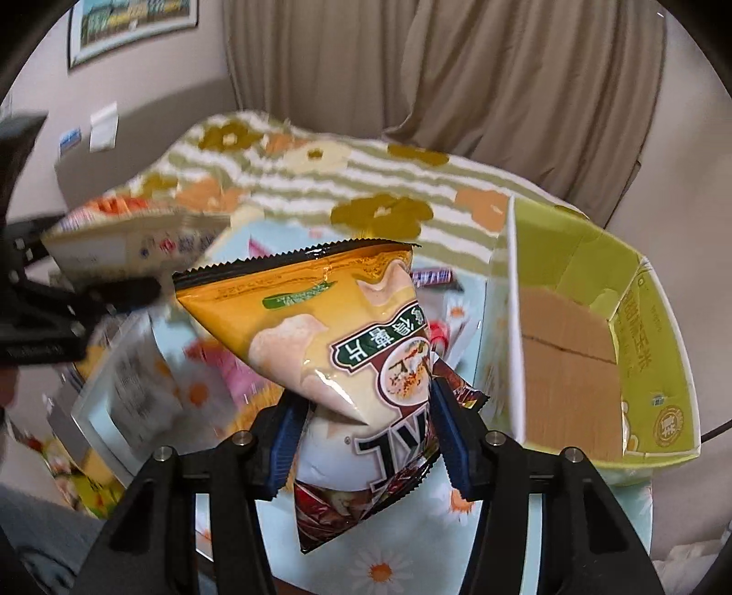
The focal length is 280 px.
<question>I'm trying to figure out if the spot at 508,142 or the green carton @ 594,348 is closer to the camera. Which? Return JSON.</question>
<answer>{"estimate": "green carton @ 594,348"}</answer>
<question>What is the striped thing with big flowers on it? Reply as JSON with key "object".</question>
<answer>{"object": "bedspread"}</answer>
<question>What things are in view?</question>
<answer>snack bags, open box, table, bed, curtains, picture frame, grippers</answer>
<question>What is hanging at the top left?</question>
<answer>a framed picture</answer>
